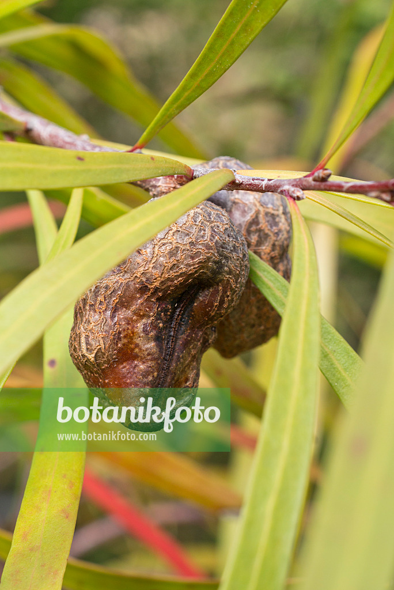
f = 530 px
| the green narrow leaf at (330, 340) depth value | 2.8 inches |
